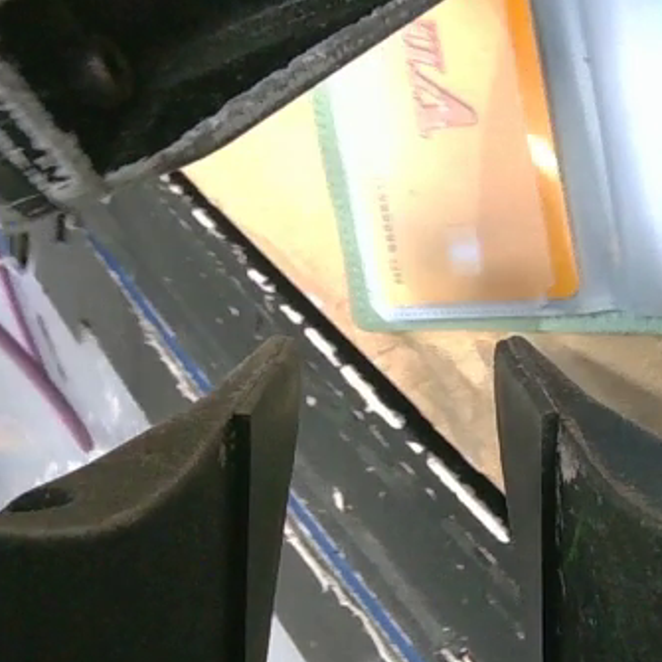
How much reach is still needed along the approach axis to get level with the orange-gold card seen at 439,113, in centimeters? Approximately 4 centimeters.
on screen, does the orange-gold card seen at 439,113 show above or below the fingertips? Above.
